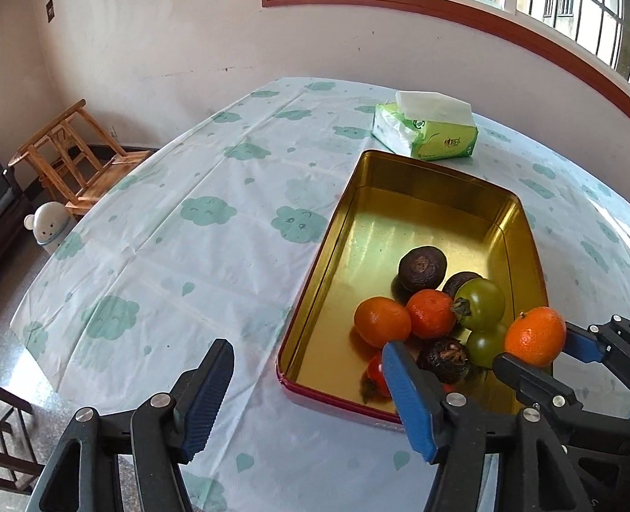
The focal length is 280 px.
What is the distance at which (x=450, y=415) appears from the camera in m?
0.066

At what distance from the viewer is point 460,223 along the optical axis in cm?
27.2

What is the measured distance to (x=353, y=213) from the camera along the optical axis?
0.273 meters

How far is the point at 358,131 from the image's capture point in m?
0.403

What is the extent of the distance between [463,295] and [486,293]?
0.050 ft

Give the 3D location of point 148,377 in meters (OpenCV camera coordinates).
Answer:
(-0.124, 0.089, 0.169)

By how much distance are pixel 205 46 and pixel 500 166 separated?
110.4 centimetres

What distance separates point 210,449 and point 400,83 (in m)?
0.933

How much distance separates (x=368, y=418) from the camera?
15.7 centimetres

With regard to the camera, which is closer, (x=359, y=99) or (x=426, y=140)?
(x=426, y=140)

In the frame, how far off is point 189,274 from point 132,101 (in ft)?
5.251

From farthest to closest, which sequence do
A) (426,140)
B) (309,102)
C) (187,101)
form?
(187,101) > (309,102) > (426,140)

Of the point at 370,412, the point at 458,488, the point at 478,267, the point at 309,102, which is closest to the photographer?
the point at 458,488

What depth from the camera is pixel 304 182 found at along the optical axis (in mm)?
311

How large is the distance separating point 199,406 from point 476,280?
17.0 cm

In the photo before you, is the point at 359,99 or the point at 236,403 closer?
the point at 236,403

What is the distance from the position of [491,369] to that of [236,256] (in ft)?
0.753

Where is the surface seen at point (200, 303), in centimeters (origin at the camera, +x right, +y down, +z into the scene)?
(-9.3, 3.8, 21.1)

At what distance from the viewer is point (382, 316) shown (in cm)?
17.3

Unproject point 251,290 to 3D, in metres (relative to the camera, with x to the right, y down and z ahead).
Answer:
(-0.051, 0.027, 0.220)

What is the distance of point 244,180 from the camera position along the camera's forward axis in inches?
12.41

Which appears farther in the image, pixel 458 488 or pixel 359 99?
pixel 359 99

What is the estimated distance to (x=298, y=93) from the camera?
0.524 meters
